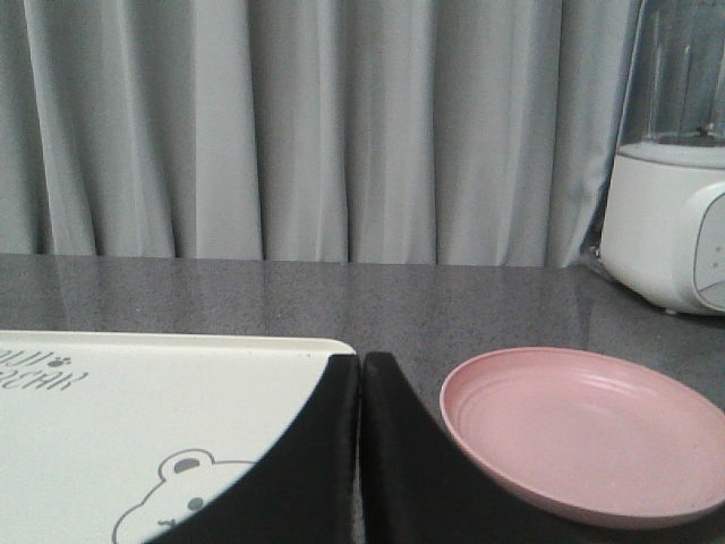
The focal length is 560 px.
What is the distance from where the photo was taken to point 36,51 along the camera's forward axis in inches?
29.27

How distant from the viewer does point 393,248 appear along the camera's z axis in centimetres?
81.7

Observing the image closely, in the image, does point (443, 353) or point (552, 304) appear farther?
point (552, 304)

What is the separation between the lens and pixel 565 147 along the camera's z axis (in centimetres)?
76.5

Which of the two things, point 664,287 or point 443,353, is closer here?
point 443,353

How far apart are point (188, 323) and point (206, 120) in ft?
1.006

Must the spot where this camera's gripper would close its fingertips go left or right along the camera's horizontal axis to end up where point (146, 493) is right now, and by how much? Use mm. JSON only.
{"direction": "left", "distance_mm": 132}

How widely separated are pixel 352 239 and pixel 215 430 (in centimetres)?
45.0

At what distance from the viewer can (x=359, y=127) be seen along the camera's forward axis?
77.7cm

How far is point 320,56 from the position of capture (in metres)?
0.727

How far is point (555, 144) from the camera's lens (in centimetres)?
76.4

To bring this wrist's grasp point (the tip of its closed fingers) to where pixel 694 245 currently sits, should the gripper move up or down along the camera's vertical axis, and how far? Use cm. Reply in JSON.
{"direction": "up", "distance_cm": 4.0}

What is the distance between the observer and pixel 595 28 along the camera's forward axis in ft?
2.367

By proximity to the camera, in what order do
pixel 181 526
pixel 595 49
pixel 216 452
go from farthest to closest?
pixel 595 49
pixel 216 452
pixel 181 526

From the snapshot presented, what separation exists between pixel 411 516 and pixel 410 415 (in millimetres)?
27

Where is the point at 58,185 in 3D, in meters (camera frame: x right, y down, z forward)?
(-0.432, -0.100, 0.806)

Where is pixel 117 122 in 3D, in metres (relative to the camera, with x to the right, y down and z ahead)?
(-0.342, -0.186, 0.791)

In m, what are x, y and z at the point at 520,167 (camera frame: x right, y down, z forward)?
(0.215, -0.119, 0.761)

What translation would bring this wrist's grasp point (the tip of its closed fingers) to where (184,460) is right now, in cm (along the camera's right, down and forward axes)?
(-11.8, 10.7, 25.6)

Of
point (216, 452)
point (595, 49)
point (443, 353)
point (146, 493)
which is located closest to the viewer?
point (146, 493)

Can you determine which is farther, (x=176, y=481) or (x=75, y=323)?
(x=75, y=323)

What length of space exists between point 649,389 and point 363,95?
51.0 cm

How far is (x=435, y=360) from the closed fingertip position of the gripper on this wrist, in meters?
0.415

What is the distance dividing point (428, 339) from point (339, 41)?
40.6 cm

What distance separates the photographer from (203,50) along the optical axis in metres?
0.742

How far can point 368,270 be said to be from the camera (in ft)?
2.585

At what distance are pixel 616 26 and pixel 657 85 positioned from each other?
0.311 ft
